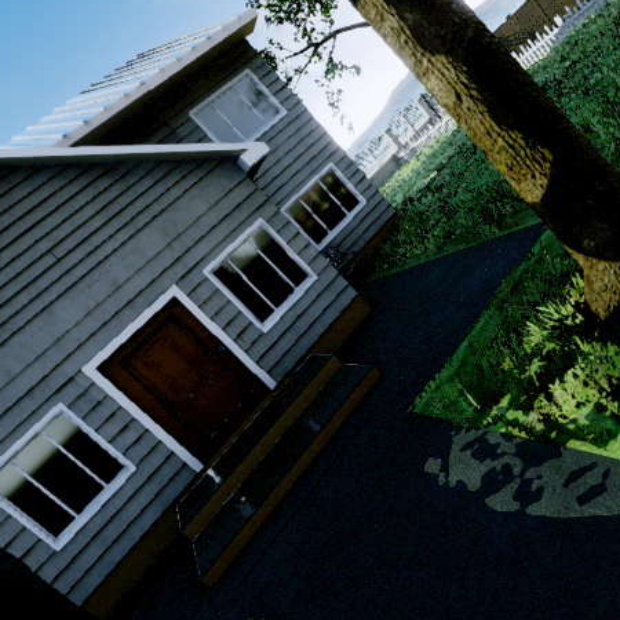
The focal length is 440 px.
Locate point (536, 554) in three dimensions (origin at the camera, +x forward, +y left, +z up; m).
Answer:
(2.38, -1.22, -1.31)

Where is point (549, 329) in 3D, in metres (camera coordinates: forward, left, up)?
(3.73, -2.05, -0.16)

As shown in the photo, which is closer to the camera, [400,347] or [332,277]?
[400,347]

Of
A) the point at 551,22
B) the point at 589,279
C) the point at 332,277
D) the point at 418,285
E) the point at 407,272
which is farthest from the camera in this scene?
the point at 551,22

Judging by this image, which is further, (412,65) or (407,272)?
(407,272)

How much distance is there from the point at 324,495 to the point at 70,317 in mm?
4330

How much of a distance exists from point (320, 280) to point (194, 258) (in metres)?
2.11

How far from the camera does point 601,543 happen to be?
219cm

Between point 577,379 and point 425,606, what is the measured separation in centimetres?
182

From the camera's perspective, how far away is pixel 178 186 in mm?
6952

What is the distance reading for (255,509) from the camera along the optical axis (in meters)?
4.95

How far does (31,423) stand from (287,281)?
13.6 ft

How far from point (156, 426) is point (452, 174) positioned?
979cm

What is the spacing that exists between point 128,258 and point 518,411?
5604 mm

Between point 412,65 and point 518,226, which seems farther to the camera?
point 518,226

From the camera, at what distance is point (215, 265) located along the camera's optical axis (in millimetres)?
7011

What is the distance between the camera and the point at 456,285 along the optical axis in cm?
593

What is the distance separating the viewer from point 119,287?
6.52 meters

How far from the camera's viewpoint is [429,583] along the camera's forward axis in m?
2.74

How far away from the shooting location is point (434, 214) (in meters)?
10.2

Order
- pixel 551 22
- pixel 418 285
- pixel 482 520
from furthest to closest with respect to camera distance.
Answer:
pixel 551 22 > pixel 418 285 > pixel 482 520

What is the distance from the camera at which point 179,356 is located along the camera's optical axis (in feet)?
22.2

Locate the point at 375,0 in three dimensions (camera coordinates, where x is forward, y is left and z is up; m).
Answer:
(2.78, -0.42, 1.99)
